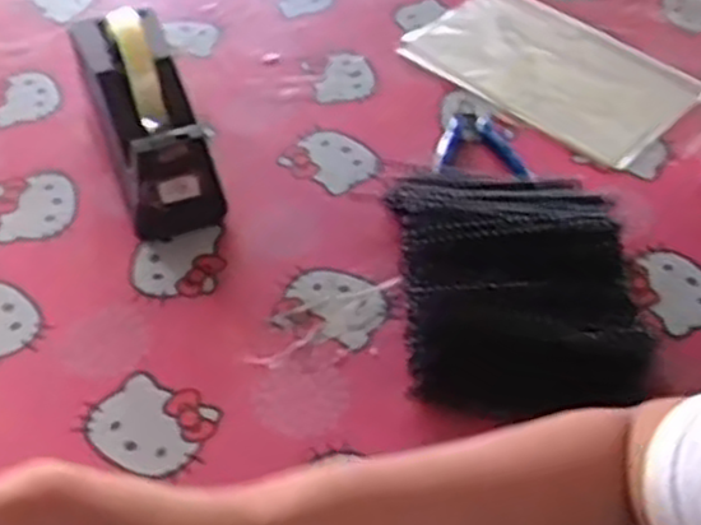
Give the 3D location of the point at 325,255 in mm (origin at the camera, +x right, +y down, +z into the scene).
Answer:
(-20, -6, 751)

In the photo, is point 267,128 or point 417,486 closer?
point 417,486

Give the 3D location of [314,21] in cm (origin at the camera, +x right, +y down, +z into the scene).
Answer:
(-3.7, -24.9, 95.8)

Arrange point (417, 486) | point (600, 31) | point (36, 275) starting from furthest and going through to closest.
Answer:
1. point (600, 31)
2. point (36, 275)
3. point (417, 486)

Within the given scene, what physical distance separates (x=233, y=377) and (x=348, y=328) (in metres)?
0.095

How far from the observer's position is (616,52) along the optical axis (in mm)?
949

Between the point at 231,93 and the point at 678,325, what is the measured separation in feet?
1.453

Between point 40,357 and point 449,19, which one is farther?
point 449,19

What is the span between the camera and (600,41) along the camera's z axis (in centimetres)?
95.4

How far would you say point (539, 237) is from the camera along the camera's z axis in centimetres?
69.5

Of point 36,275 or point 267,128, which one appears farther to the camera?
point 267,128

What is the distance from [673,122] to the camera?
35.34 inches

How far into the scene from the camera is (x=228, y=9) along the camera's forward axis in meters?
0.987

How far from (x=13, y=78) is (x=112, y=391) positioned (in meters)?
0.391

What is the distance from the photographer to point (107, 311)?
0.703 meters

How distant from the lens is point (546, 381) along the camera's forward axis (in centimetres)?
65.6

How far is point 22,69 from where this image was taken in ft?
2.948

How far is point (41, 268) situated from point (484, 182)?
1.175 ft

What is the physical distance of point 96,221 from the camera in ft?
2.522

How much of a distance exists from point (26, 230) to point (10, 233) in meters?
0.012

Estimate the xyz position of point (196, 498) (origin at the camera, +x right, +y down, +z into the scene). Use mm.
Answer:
(-53, 81, 323)

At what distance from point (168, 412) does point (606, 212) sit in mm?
359

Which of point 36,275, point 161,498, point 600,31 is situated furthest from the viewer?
point 600,31
